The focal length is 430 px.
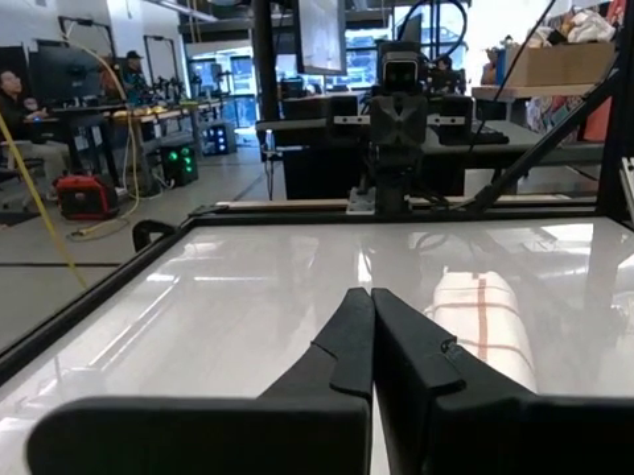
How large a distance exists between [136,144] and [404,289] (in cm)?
379.0

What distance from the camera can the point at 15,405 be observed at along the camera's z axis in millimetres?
376

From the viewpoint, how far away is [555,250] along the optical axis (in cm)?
60.8

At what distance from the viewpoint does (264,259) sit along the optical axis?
26.05 inches

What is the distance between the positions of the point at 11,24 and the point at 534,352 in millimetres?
5282

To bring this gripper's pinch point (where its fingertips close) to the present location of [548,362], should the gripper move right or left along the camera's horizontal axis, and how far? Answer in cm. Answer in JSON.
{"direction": "right", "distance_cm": 19.2}

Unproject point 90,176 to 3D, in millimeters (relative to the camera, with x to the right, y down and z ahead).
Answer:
(-1840, -499, 3540)

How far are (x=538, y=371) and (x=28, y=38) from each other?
17.256 ft

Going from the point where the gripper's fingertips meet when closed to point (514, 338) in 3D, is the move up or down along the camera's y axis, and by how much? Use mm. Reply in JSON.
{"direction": "down", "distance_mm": 63}

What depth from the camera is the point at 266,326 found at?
0.47m

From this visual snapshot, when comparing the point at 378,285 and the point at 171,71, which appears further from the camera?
the point at 171,71

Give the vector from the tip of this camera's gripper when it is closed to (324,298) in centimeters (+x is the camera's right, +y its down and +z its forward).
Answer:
(-0.5, 5.5, 41.4)

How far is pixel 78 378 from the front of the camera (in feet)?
1.33

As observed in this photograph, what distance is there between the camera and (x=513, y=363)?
1.034 ft

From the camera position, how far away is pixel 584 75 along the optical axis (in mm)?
1622

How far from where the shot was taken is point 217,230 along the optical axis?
811 mm

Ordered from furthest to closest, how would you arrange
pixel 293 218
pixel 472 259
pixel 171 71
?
pixel 171 71, pixel 293 218, pixel 472 259

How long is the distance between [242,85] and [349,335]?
16.918 feet

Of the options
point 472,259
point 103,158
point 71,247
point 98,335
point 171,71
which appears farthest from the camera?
point 171,71

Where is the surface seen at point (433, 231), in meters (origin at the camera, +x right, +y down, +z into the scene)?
(0.199, -0.010, 0.721)

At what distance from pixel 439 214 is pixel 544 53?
1.28 m

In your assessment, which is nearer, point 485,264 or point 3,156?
point 485,264

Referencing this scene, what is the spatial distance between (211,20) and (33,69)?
211.6cm

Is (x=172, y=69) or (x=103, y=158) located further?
(x=172, y=69)

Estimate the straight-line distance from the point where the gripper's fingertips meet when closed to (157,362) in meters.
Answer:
0.37

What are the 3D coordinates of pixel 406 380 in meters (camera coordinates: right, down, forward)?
(0.016, 0.025, 0.074)

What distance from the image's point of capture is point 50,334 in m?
0.47
